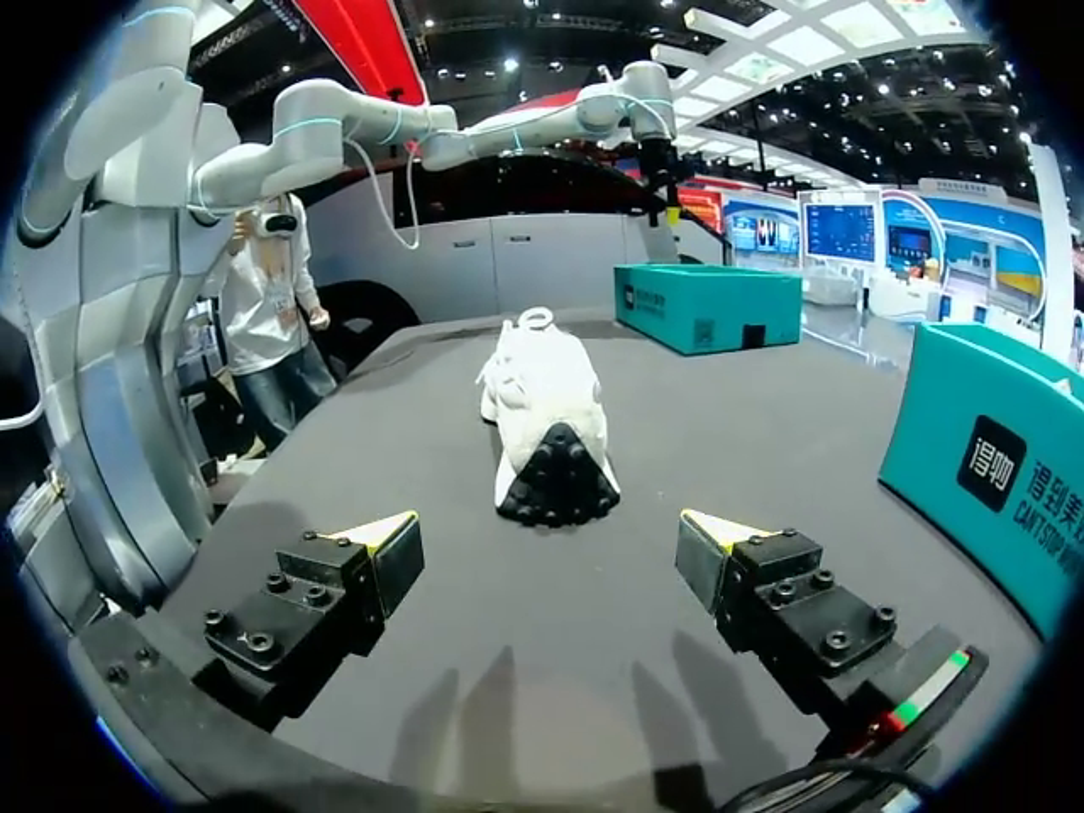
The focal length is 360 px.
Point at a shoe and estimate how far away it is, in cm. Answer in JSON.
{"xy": [539, 381], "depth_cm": 22.4}
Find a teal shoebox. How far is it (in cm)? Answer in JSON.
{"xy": [698, 309], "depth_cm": 54.6}
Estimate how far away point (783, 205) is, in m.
5.404
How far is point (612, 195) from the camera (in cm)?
254.0
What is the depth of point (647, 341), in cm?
68.2
